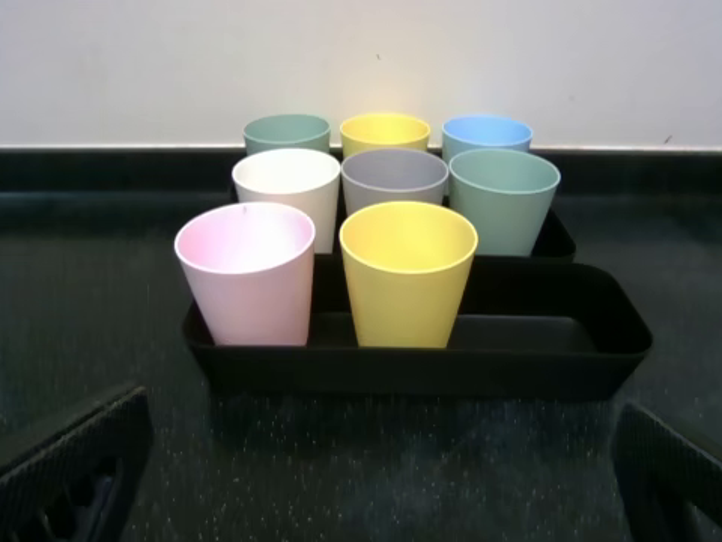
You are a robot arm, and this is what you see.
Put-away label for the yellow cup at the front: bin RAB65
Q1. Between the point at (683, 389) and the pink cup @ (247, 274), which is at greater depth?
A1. Measured from the camera, the farther of the point at (683, 389) and the pink cup @ (247, 274) is the point at (683, 389).

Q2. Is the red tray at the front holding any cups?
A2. The front tray is black, not red, and it does hold cups.

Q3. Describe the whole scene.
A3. Pastel-coloured cups stand in rows in dark trays on a speckled dark surface, with a pale wall behind. The right end of the front row has a free space. Dark gripper fingers show at the lower left and lower right corners.

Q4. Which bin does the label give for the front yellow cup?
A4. The label gives bin RAB65.

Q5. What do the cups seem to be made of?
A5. They seem to be made of smooth, matte plastic.

